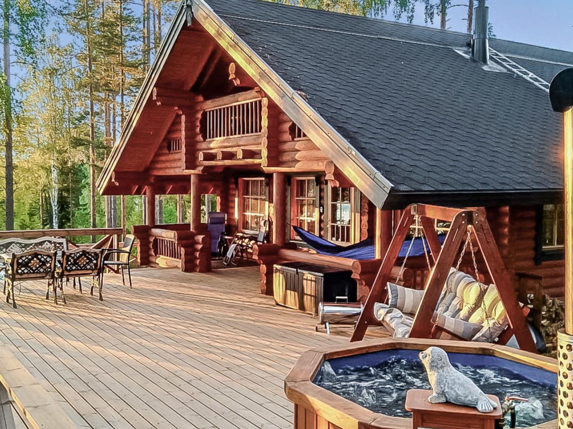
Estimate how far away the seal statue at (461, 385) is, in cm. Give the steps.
Opposite edges: (427, 348), (490, 412)
Real span ≈ 33.0 cm
Span in pixels = √((490 - 427)² + (412 - 348)²) = 90 px
Focal length ≈ 630 px
Depth = focal length × real span / span in pixels = 630 × 33.0 / 90 = 231.0 cm
